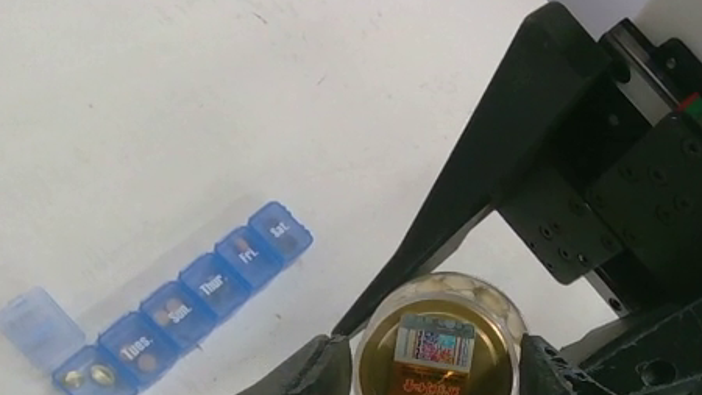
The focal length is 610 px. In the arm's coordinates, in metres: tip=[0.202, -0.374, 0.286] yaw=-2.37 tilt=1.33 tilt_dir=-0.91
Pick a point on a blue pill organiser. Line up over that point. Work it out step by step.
Blue pill organiser: at (103, 375)
Going straight down, the gripper lands at: (431, 347)
Offset right in the picture: about -0.089 m
Offset up in the picture: about 0.039 m, ignoring height (the point only appears below the landing spot because of the viewpoint)
Picture right, in the arm's axes = (cos(yaw), sin(yaw)) = (cos(-2.37), sin(-2.37)) = (-0.717, -0.697)
Picture up, in the arm's axes = (-sin(yaw), cos(yaw)) = (0.697, -0.717)
Move = offset right * picture right + offset up * picture up = -0.089 * (-0.717, -0.697) + 0.039 * (0.697, -0.717) = (0.091, 0.034) m
Target = tip + move = (0.202, -0.374) + (0.091, 0.034) = (0.293, -0.340) m
Length of the move = sqrt(0.091^2 + 0.034^2) = 0.097 m
Lined up before moving (within 0.02 m)? 0.097 >= 0.02, so no
